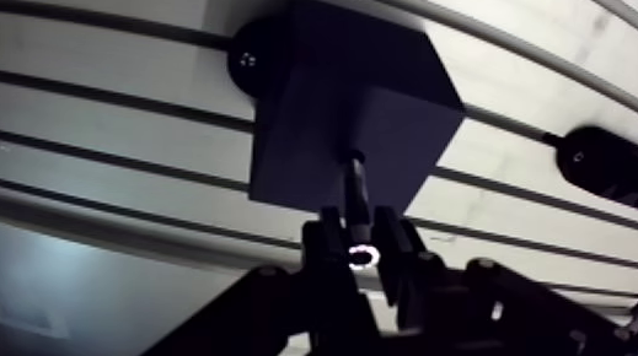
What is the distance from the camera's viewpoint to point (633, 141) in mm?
291

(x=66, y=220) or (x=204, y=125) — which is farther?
(x=66, y=220)

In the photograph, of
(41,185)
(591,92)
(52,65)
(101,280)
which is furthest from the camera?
(101,280)

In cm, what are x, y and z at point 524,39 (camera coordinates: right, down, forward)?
(11.5, -7.6, 23.6)

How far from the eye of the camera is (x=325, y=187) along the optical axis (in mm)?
210

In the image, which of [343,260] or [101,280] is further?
[101,280]

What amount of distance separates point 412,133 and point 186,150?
151mm

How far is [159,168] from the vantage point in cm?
29.6

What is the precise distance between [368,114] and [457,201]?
166 millimetres

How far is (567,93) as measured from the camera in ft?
0.861

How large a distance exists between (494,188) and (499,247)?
0.238ft

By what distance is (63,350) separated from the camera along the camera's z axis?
1.539 ft

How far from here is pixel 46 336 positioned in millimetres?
447

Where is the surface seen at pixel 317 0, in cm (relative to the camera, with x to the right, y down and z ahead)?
(0.1, -8.6, 21.9)

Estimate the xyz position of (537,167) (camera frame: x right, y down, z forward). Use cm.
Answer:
(15.4, -0.7, 30.5)

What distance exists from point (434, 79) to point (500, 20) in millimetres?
71

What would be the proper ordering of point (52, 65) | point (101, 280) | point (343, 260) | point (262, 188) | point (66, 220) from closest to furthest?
point (343, 260) → point (262, 188) → point (52, 65) → point (66, 220) → point (101, 280)

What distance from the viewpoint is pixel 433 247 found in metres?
0.357

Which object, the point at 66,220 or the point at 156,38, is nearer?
the point at 156,38

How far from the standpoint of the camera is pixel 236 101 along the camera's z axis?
25.9cm

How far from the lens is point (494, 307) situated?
131 mm

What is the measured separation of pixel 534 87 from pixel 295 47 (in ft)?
0.526

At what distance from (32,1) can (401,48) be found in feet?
0.637
